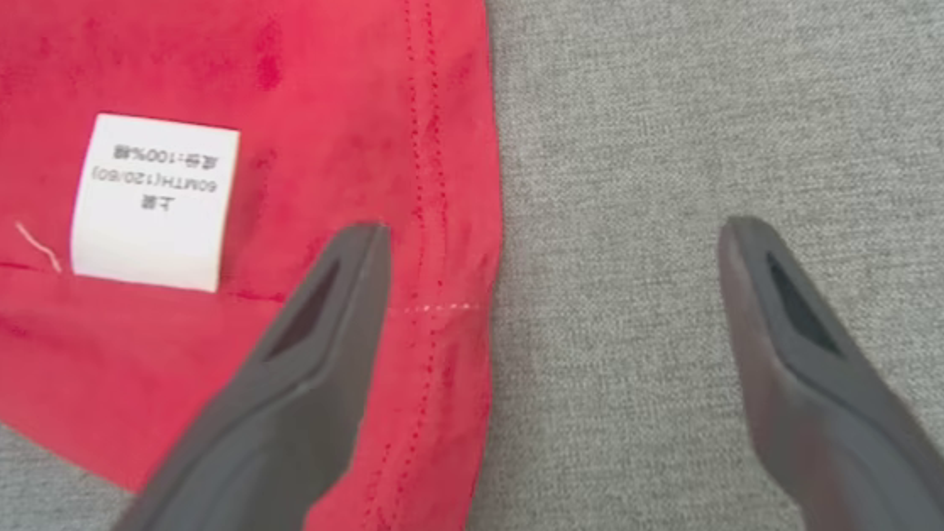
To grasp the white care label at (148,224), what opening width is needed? 27 millimeters.
